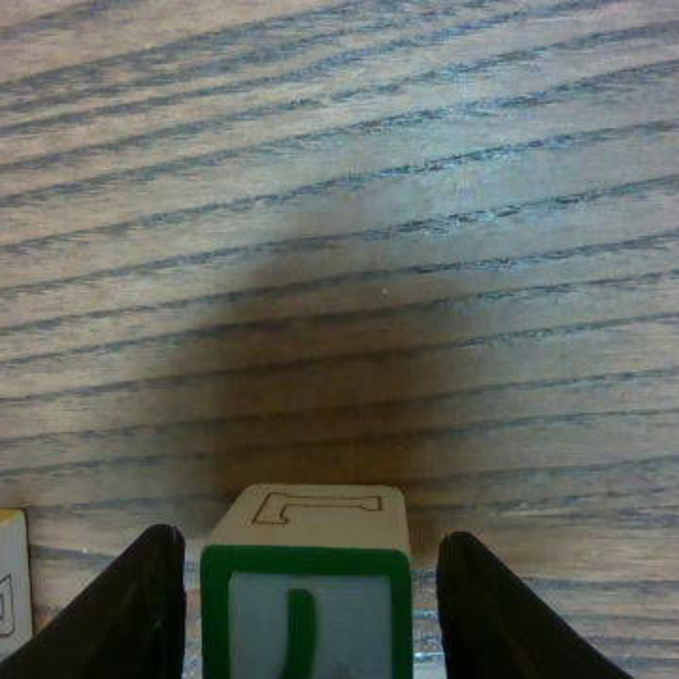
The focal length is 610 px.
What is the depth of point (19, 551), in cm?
11.6
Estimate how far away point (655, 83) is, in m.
0.107
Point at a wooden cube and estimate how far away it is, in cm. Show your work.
Pixel: (308, 553)
Edges: (202, 581), (410, 581)
Size in the image = 410 - 202 = 208 px
Physical size ~ 2.6 cm
Distance = focal length * physical size / size in the image = 610 * 2.6 / 208 = 7.6 cm
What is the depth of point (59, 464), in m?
0.118
